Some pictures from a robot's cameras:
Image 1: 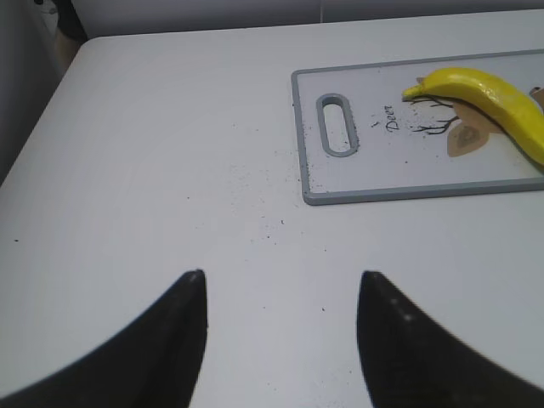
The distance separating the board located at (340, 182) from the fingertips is 32.0 cm.
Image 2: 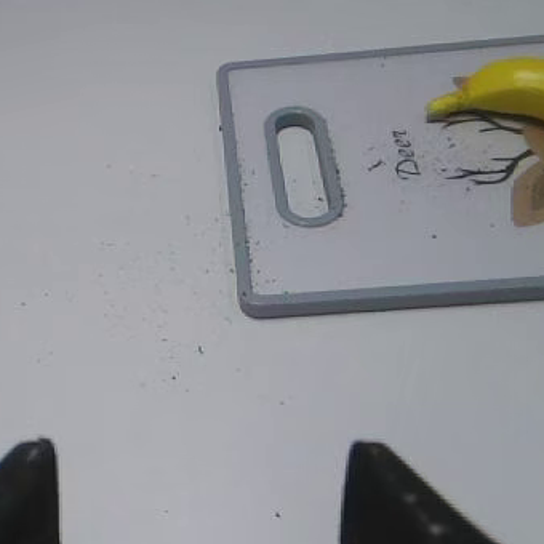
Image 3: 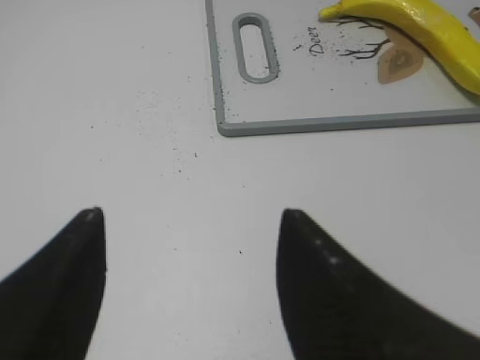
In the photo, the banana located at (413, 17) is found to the right of the gripper.
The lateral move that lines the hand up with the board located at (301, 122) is 10.4 cm right.
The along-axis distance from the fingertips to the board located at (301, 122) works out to 29.1 cm.
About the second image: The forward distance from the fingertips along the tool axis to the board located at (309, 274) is 30.5 cm.
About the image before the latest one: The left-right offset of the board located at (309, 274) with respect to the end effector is 6.4 cm right.
